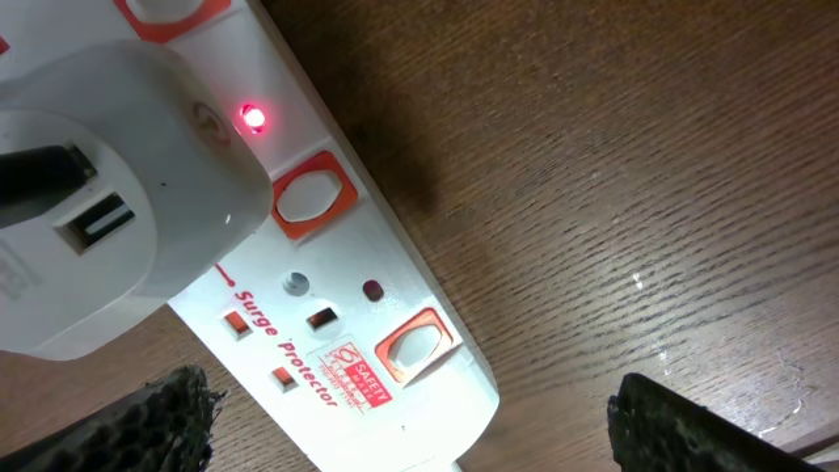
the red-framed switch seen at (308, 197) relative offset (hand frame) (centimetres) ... 2.8 left, 3.4 up, 3.3 forward
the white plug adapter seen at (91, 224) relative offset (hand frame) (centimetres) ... 5.8 left, 4.1 up, 0.3 back
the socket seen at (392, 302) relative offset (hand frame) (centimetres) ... 0.7 left, 0.3 up, 3.2 forward
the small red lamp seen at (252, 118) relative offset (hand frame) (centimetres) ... 4.0 left, 5.4 up, 3.4 forward
